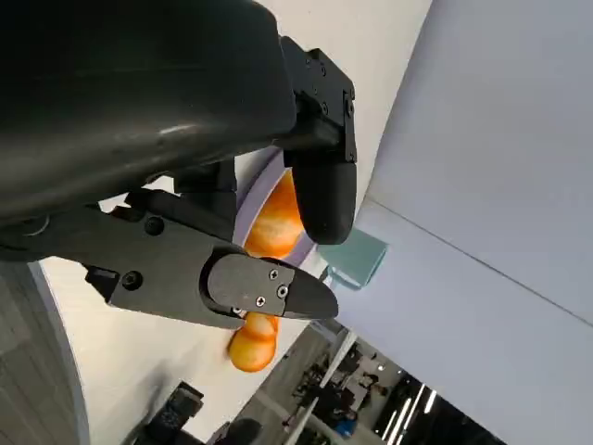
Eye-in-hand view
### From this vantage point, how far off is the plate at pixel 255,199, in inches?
It's roughly 11.2 inches from the lens.

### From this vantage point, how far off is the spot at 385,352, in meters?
Close to 0.894 meters.

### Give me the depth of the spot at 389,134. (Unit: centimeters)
62.8 centimeters.

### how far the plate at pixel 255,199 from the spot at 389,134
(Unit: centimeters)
About 41.3 centimeters.

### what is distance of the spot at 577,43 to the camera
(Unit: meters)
The spot at 577,43 sits about 0.421 meters away.

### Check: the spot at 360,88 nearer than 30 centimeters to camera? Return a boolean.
false

